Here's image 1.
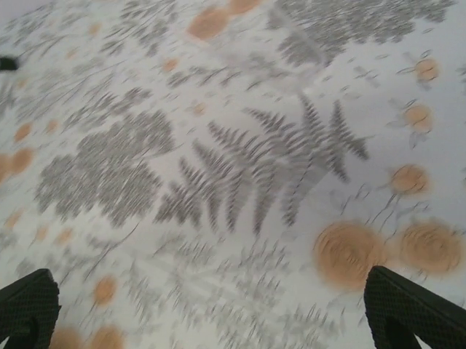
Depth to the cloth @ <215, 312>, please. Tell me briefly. The depth is 19.8 centimetres.
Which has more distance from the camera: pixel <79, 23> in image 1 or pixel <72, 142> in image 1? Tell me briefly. Pixel <79, 23> in image 1 sits farther back.
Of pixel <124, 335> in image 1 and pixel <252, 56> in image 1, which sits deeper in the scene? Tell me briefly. The farther one is pixel <252, 56> in image 1.
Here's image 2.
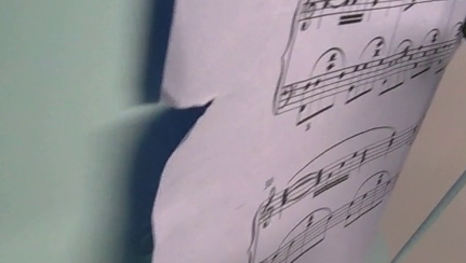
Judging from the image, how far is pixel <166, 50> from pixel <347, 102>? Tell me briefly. About 5.7 centimetres, straight-line.
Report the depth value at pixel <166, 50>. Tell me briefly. I'd estimate 6.8 centimetres.
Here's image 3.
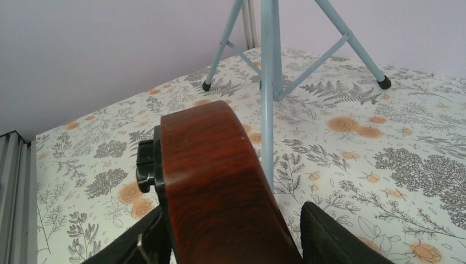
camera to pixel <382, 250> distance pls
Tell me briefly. The camera is 22.0 centimetres from pixel <382, 250>.
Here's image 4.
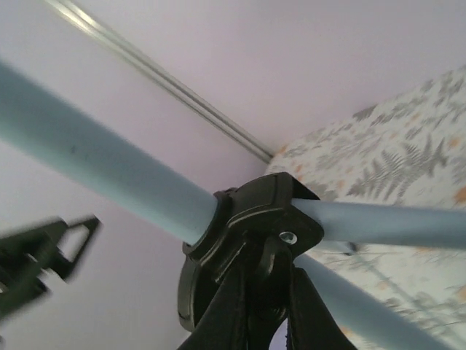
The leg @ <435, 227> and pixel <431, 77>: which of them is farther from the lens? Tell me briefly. Probably pixel <431, 77>.
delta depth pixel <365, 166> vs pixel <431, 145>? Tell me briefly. Pixel <365, 166> is farther by 9.4 centimetres.
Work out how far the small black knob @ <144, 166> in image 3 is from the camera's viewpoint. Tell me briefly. The depth is 7.4 centimetres.
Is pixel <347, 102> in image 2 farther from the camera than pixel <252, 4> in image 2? yep
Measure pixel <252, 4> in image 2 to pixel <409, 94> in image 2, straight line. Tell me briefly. roughly 7.7 centimetres
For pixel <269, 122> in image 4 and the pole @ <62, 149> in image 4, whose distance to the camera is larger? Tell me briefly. Pixel <269, 122> in image 4 is further.
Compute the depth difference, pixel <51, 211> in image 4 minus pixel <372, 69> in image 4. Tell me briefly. 14.6 centimetres farther.
